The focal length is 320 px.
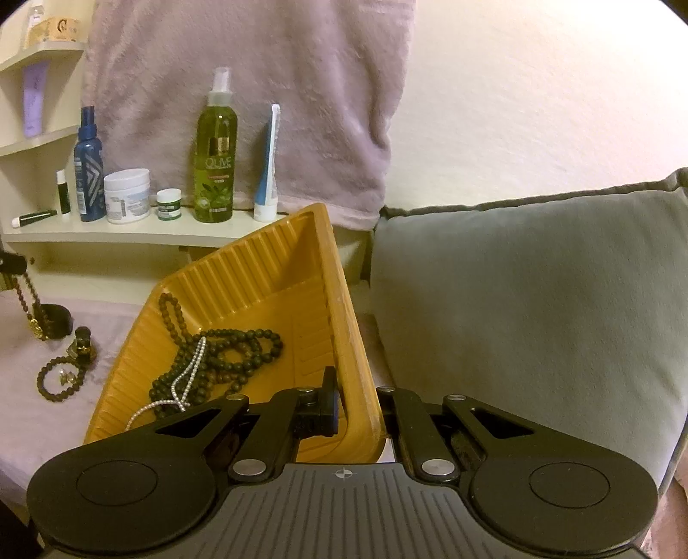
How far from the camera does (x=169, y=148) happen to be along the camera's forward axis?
12.73 inches

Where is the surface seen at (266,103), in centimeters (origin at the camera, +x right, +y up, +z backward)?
(-8.8, 22.1, -31.3)

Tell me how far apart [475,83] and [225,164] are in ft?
1.155

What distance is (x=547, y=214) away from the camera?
0.656ft

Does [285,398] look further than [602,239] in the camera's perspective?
No

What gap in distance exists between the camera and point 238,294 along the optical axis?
324 mm

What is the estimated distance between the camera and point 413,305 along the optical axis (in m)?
0.281

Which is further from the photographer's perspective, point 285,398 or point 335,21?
point 335,21

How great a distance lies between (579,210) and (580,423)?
145 millimetres

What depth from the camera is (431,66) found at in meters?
0.333

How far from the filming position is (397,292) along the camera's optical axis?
31.1 cm

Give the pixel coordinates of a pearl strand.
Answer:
(189, 370)

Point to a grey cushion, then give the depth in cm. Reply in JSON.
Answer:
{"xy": [538, 301], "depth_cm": 18.6}

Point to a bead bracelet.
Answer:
(58,381)

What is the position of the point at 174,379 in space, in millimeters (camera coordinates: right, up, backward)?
(-141, -69, -236)

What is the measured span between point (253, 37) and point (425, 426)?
39.3 centimetres

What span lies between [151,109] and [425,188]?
0.390 meters

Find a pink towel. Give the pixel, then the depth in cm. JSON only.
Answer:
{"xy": [241, 86], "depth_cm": 29.6}

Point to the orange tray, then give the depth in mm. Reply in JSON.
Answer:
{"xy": [357, 344], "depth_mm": 131}

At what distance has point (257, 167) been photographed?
35.3cm

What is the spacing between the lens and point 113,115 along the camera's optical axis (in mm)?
282

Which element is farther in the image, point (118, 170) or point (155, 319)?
point (118, 170)
